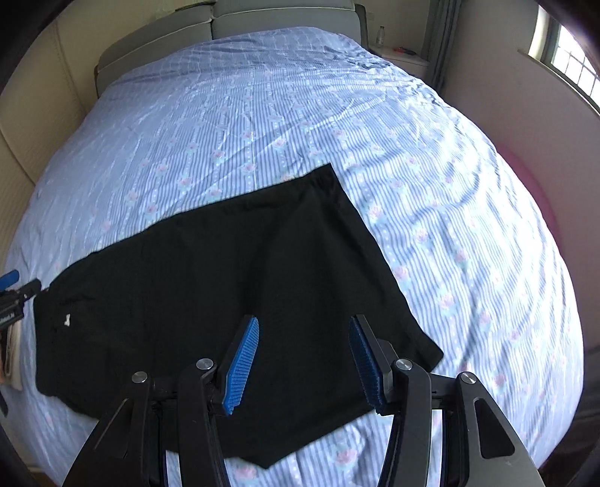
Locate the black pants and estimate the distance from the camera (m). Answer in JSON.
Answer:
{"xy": [233, 285], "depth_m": 0.221}

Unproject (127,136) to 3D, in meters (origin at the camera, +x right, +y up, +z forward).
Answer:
(-0.438, 0.302, 0.399)

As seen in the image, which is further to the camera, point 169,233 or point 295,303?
point 169,233

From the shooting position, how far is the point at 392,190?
29.2 centimetres

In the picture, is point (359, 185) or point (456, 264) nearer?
point (456, 264)

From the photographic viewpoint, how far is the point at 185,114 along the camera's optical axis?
1.347 ft

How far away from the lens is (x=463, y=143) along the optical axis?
37.3 cm

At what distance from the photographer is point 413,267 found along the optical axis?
242mm

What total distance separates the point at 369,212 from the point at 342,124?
0.21 m

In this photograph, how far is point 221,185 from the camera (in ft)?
0.99

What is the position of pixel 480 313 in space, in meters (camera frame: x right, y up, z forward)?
(0.218, -0.069, 0.214)

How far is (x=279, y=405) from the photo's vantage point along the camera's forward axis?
0.17 metres

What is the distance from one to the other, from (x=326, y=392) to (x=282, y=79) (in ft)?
2.24

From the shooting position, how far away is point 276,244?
0.789 feet

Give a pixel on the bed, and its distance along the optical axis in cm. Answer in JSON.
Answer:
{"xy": [300, 112], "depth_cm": 39.0}

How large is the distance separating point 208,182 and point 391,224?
25.8 cm

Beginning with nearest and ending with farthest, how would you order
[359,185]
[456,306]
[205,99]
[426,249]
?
[456,306]
[426,249]
[359,185]
[205,99]

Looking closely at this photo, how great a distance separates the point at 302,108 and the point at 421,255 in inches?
14.37

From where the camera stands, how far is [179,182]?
12.01 inches

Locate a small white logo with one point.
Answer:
[67,320]
